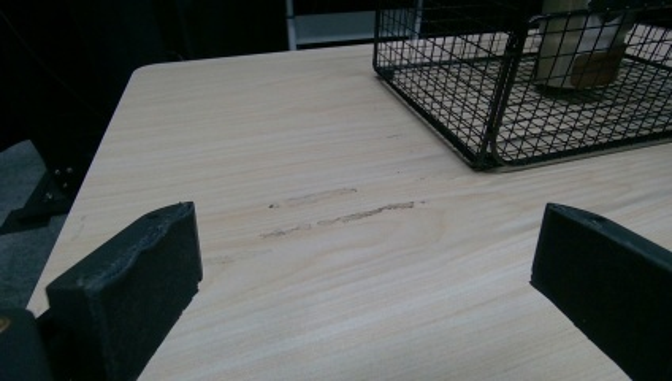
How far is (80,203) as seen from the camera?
221 mm

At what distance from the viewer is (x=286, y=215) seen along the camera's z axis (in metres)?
0.209

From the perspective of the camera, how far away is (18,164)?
5.414 feet

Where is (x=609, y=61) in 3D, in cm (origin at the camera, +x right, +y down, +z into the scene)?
(24.3, -11.5, 30.3)

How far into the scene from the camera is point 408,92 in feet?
1.133

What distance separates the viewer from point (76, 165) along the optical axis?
4.457 ft

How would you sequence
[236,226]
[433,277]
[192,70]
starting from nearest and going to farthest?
1. [433,277]
2. [236,226]
3. [192,70]

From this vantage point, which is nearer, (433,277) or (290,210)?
(433,277)

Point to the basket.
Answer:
(476, 103)

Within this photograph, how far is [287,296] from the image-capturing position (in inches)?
6.46

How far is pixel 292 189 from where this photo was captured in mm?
229

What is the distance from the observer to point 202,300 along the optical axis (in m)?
0.162

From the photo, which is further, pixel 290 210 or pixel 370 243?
pixel 290 210

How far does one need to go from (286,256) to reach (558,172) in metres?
0.198

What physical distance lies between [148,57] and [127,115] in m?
1.238

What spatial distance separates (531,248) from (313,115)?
0.208 meters

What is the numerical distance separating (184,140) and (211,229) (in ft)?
0.380

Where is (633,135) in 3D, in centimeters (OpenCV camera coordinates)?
(24.1, -4.5, 27.7)
